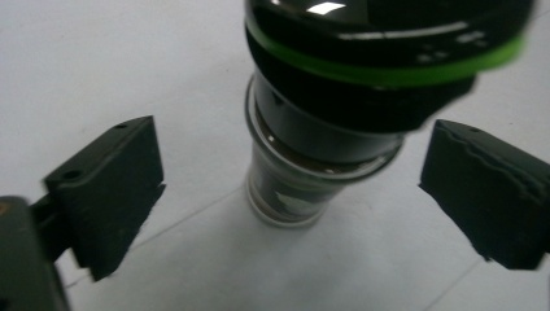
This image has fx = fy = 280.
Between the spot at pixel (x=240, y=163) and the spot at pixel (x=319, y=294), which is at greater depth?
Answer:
The spot at pixel (x=240, y=163).
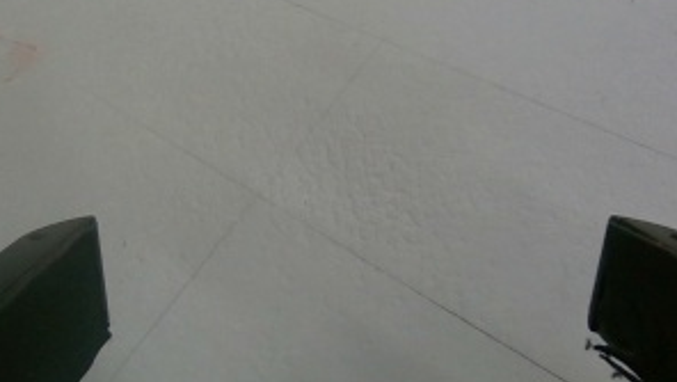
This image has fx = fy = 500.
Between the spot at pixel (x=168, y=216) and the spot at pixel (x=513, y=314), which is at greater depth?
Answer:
The spot at pixel (x=168, y=216).
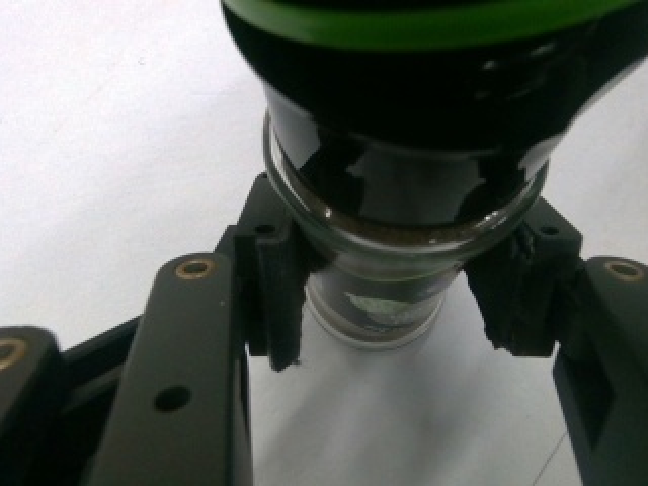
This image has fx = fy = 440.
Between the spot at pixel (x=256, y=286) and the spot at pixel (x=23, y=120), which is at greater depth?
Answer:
The spot at pixel (x=23, y=120).
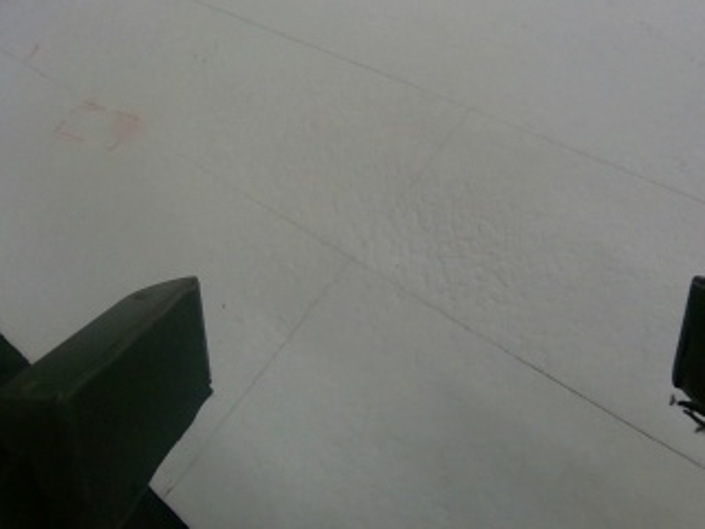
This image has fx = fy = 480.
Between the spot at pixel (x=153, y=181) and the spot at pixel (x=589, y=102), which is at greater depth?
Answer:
The spot at pixel (x=153, y=181).
